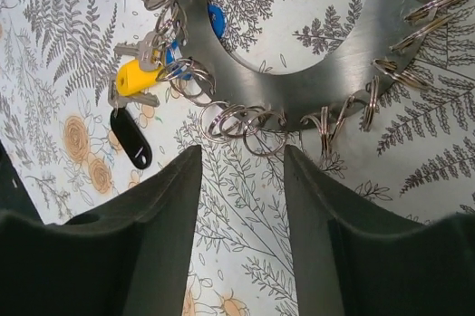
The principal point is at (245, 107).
> In the camera's frame, with x right, y down, z forward, what is the (x, y, z) position of the black tag in millimeters?
[-81, 16, 244]
